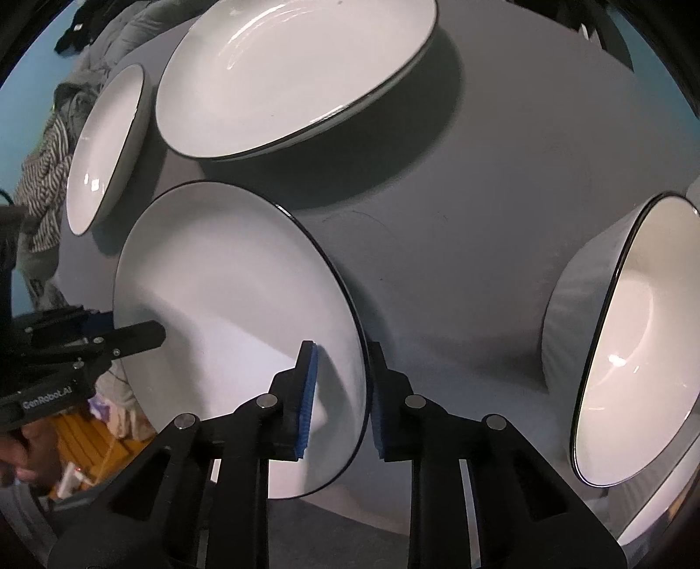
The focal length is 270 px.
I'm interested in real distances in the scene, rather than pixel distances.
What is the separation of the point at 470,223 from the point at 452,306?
4.1 cm

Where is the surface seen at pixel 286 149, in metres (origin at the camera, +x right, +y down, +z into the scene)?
(-0.030, -0.075, 0.137)

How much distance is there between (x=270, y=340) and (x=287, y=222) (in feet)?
0.20

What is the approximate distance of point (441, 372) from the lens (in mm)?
124

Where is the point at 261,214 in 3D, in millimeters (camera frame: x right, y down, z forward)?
(-31, -27, 103)

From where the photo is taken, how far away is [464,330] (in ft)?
0.39

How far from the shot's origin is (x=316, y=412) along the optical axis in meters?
0.12

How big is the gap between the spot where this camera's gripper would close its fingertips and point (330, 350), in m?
0.02

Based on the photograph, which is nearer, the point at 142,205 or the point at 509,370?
the point at 509,370

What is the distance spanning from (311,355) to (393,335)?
0.151 feet

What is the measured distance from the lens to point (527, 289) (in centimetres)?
11.0

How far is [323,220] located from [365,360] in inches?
2.88

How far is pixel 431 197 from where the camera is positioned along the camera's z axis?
120 mm

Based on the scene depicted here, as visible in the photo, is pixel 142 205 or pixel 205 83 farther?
pixel 142 205

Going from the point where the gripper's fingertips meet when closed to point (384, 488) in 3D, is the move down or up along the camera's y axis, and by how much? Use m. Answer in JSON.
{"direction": "down", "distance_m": 0.096}

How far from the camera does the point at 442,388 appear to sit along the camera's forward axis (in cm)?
12.5

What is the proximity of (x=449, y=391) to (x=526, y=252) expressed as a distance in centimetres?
8.0

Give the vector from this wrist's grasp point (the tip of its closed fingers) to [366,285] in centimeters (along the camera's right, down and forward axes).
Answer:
(1.2, -3.6, 0.2)

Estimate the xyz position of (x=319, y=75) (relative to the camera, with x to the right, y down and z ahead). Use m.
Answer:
(-0.011, -0.107, 0.108)

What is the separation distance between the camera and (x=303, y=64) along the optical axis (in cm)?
11.1

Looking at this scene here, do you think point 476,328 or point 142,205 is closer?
point 476,328

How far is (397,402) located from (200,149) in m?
0.14

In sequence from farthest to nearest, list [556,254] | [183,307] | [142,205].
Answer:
[142,205] > [183,307] > [556,254]

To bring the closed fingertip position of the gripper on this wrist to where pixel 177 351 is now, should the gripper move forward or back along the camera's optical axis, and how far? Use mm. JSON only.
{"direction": "forward", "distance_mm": 20}

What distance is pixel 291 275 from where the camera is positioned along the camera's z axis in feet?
0.37

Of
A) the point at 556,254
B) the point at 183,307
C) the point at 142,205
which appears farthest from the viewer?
the point at 142,205

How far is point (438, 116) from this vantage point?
0.11 meters
